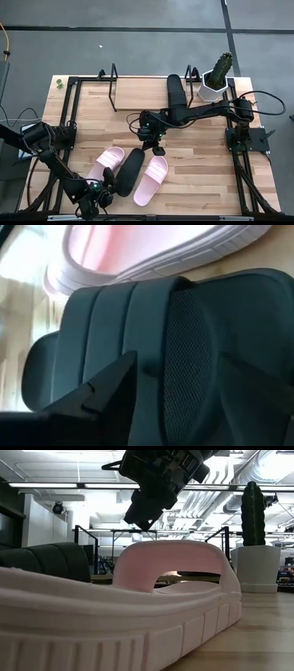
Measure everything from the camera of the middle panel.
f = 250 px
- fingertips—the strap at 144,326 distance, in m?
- 0.025m
